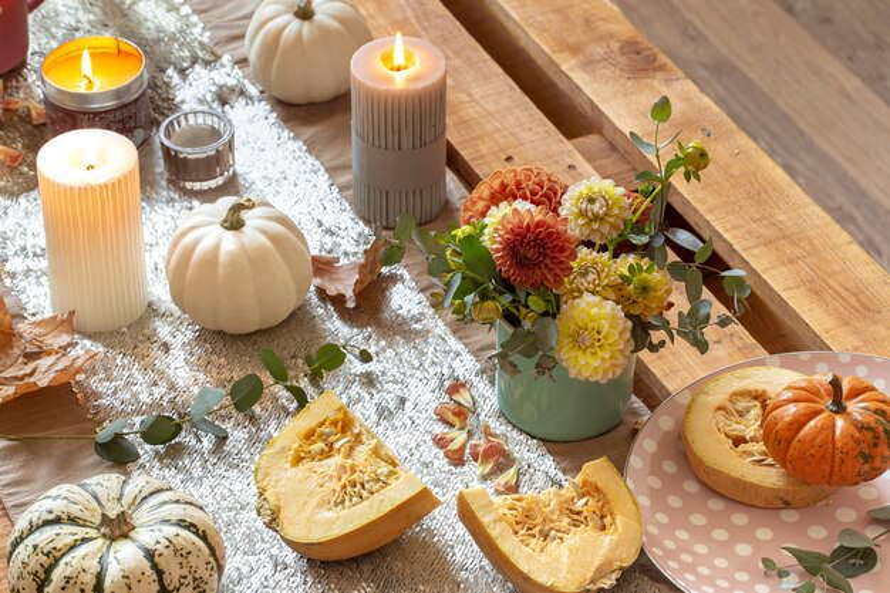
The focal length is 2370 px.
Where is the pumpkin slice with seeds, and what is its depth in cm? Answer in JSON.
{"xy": [336, 485], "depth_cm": 156.3}
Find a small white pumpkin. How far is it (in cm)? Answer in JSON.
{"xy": [238, 266], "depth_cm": 171.1}
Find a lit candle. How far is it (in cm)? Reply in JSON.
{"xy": [94, 228], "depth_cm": 171.3}
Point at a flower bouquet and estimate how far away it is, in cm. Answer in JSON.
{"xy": [575, 270], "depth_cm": 156.9}
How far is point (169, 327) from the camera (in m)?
1.773
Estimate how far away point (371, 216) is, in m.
1.875
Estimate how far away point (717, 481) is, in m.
1.603
